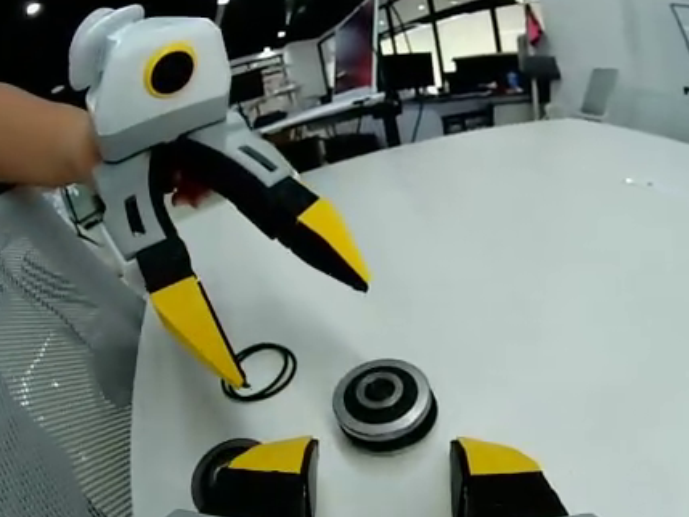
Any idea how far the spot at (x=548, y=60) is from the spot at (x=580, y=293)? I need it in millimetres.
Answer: Approx. 2397 millimetres
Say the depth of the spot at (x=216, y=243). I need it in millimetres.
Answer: Approx. 386 millimetres
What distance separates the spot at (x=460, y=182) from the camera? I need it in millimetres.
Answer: Approx. 395 millimetres
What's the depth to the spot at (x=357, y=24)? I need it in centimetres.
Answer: Approx. 66.1 centimetres
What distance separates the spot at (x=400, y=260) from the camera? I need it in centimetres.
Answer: Approx. 25.8 centimetres
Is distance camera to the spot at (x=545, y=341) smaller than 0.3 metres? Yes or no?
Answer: Yes
